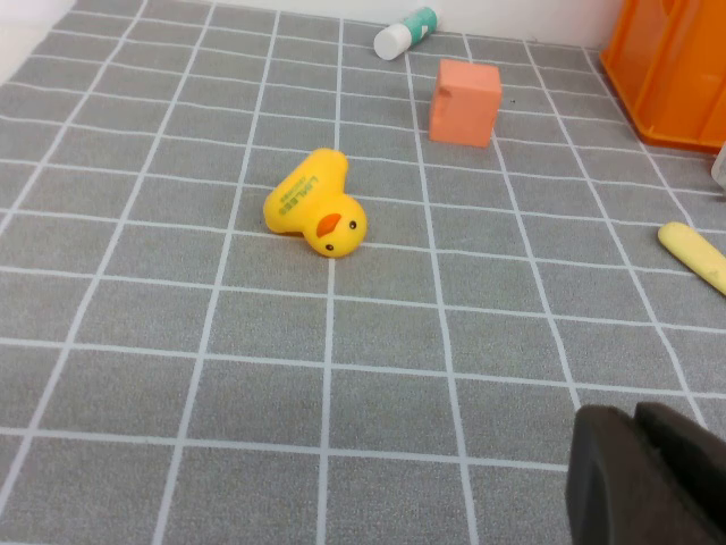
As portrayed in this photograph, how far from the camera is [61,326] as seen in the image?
268 mm

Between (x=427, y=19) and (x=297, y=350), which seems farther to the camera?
(x=427, y=19)

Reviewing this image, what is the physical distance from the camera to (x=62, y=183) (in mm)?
338

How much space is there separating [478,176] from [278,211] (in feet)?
0.440

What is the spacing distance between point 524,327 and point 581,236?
0.276 ft

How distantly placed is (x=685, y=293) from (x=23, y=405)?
289 millimetres

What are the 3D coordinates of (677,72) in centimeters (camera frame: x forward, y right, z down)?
(41.1, 19.0, -12.5)

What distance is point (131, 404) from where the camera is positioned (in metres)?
0.244

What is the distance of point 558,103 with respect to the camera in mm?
476

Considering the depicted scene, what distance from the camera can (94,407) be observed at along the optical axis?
9.54 inches

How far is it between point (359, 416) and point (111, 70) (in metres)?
0.299

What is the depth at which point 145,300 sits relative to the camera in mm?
284

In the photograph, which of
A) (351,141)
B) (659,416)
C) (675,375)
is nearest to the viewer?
(659,416)

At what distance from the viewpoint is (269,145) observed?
1.270 feet

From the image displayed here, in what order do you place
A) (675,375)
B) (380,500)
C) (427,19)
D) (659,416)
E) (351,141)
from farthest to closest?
(427,19), (351,141), (675,375), (380,500), (659,416)

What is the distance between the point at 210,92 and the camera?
0.427 m

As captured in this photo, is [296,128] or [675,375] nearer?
[675,375]

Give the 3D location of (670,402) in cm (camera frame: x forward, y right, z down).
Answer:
(27.6, 12.5, 4.8)

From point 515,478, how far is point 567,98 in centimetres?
32.8

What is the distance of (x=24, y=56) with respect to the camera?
0.433 m

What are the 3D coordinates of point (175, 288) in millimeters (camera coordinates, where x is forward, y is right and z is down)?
(291, -78, 3)

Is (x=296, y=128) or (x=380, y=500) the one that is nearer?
(x=380, y=500)

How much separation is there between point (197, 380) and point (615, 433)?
0.185m
